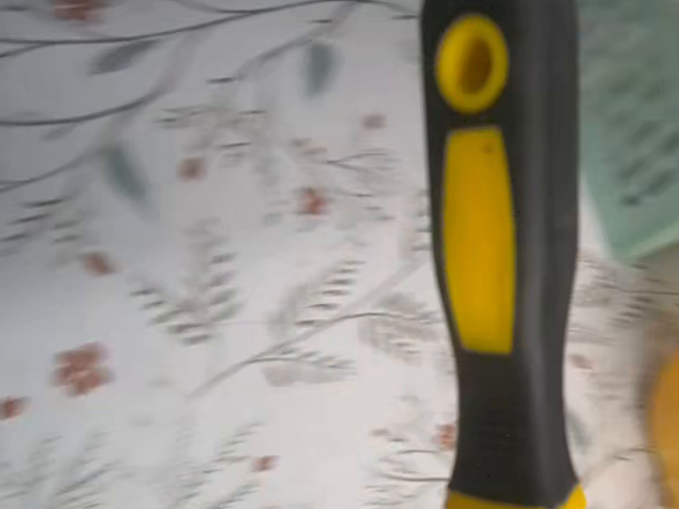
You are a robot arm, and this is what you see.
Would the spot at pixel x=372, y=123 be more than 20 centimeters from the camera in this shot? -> yes
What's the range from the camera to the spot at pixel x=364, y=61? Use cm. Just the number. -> 32.2
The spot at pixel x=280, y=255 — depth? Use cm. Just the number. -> 28.0
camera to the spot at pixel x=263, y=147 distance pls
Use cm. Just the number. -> 29.3
